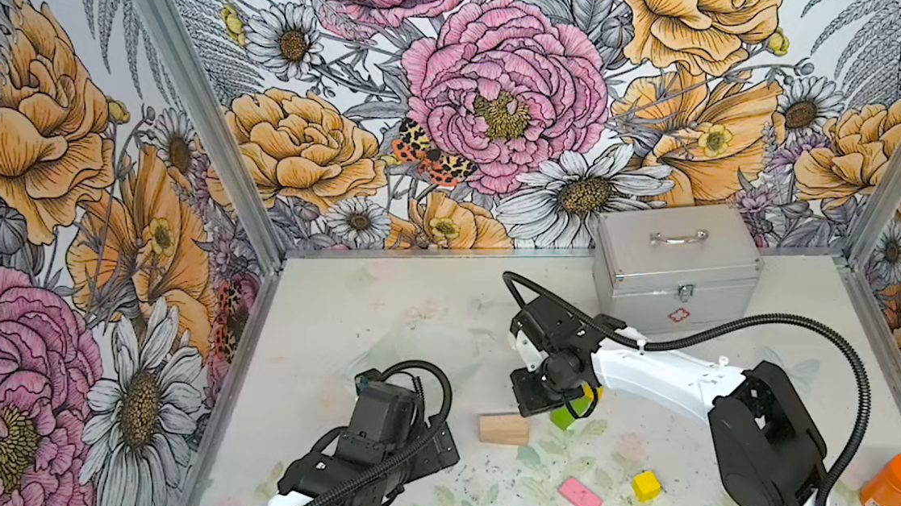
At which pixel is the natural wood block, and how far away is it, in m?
(490, 428), 0.949 m
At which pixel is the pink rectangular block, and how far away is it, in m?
(588, 502), 0.906 m
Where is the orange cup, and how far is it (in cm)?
(894, 486), 83.1 cm
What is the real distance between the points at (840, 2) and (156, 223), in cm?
106.2
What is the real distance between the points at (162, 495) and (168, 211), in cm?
43.1
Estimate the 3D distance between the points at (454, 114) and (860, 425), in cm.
78.3
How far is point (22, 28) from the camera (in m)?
0.665
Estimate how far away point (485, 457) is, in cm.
95.5
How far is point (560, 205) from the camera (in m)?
1.191
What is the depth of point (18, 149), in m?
0.659
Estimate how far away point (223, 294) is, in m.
1.096
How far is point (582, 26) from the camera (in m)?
0.931
